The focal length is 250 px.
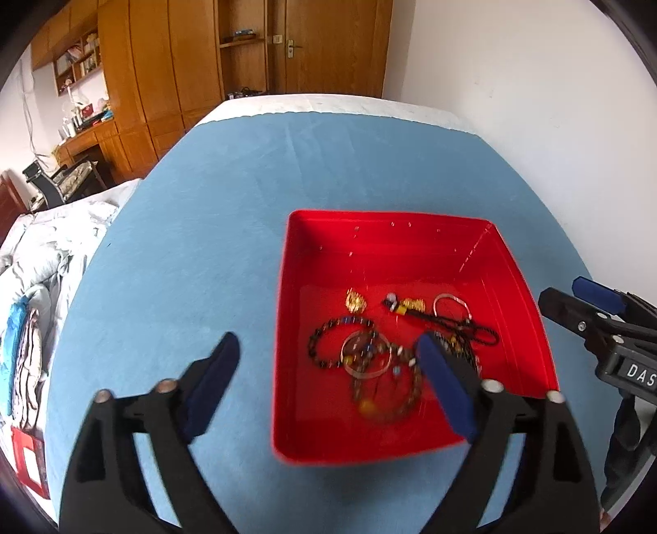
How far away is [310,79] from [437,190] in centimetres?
224.4

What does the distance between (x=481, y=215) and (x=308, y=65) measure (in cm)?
230.9

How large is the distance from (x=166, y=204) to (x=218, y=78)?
1.701 meters

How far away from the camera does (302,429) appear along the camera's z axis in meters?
0.189

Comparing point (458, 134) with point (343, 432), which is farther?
point (458, 134)

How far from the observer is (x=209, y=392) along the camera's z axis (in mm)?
74

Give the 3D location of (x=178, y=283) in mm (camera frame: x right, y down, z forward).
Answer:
(-188, 16, 275)

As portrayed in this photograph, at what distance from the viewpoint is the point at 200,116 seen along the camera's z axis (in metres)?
1.550

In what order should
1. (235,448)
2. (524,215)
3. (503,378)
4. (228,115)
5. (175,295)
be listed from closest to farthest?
1. (235,448)
2. (503,378)
3. (175,295)
4. (524,215)
5. (228,115)

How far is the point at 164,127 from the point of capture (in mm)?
1533

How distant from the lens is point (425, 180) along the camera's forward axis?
0.445 m

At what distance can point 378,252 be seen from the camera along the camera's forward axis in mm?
316

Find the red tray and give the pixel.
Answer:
(287, 329)

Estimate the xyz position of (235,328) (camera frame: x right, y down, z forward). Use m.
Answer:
(-0.098, 0.060, 0.246)

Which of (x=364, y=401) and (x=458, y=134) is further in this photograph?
(x=458, y=134)

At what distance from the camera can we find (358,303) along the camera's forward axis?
10.65 inches

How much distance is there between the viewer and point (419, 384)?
0.212 m

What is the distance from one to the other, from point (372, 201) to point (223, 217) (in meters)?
0.232
